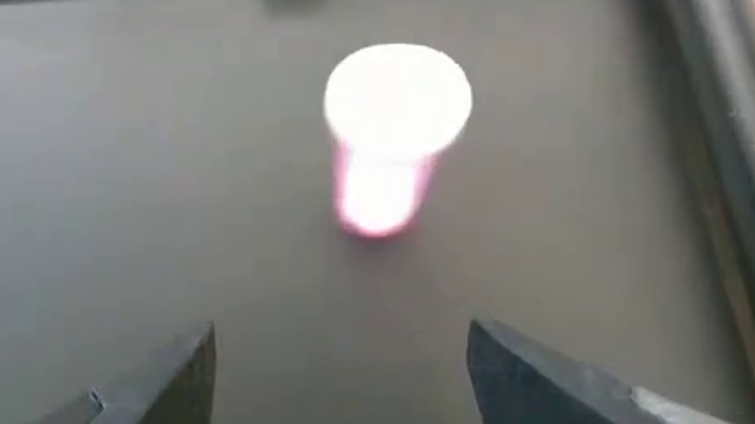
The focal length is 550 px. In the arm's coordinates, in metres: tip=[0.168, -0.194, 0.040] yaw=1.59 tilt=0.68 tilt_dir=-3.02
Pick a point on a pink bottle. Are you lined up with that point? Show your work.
Pink bottle: at (389, 147)
Going straight down, the gripper lands at: (355, 376)
Offset right in the picture ~ 0.008 m
Offset up in the picture ~ 0.041 m
Picture right, in the arm's axes = (cos(yaw), sin(yaw)) = (cos(1.59), sin(1.59)) = (-0.019, 1.000)
Picture up, in the arm's axes = (-sin(yaw), cos(yaw)) = (-1.000, -0.019)
Move = offset right * picture right + offset up * picture up = 0.008 * (-0.019, 1.000) + 0.041 * (-1.000, -0.019) = (-0.041, 0.007) m
Goal = tip + move = (0.168, -0.194) + (-0.041, 0.007) = (0.127, -0.187) m
Length of the move = sqrt((-0.041)**2 + 0.007**2) = 0.042 m
Lined up (within 0.02 m)? 0.042 >= 0.02, so no
